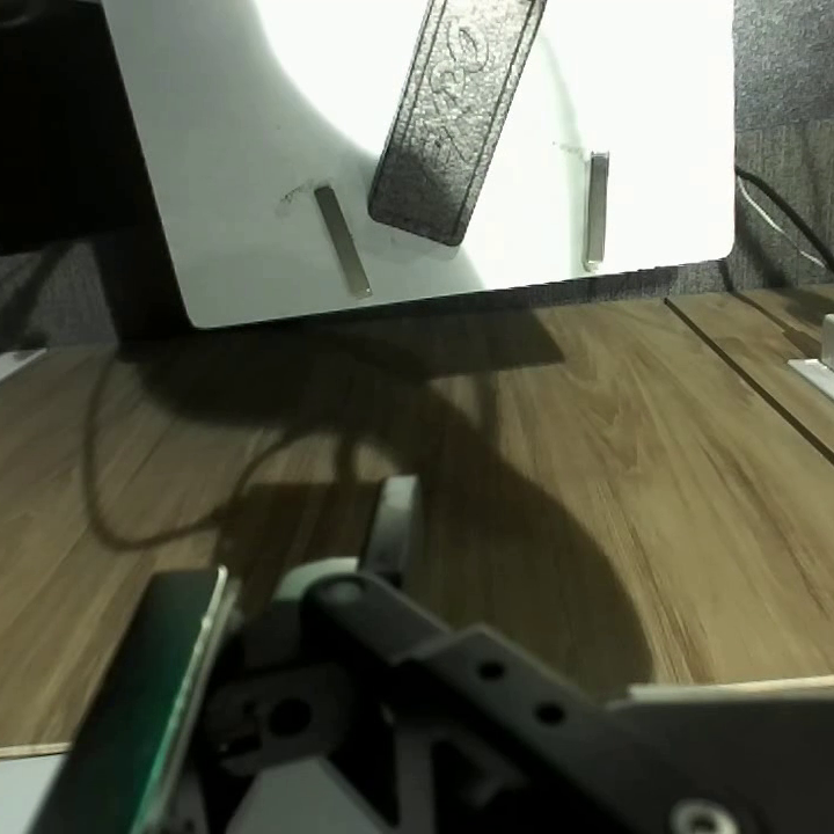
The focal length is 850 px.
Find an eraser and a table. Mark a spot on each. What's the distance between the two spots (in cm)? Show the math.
Eraser: pixel (459, 116), depth ≈ 40.7 cm
Table: pixel (226, 198), depth ≈ 44.6 cm
Gap in the image plane ≈ 12.7 cm
Depth gap = 44.6 - 40.7 = 3.9 cm
Distance = √(gap in the image plane² + depth gap²) = √(12.7² + 3.9²) = 13.3 cm
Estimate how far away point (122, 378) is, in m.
1.095
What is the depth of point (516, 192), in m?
0.439
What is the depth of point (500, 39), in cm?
40.6
